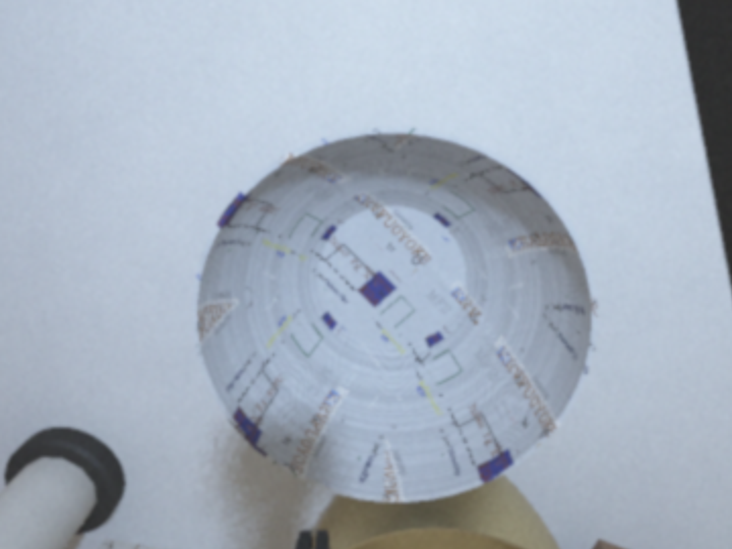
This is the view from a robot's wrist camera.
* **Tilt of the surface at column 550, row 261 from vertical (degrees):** 24
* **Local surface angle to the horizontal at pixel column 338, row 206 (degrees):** 48
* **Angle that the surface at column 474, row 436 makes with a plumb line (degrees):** 22
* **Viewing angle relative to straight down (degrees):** 18
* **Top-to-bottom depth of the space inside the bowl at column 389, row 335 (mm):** 95
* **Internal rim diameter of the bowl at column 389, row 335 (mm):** 205
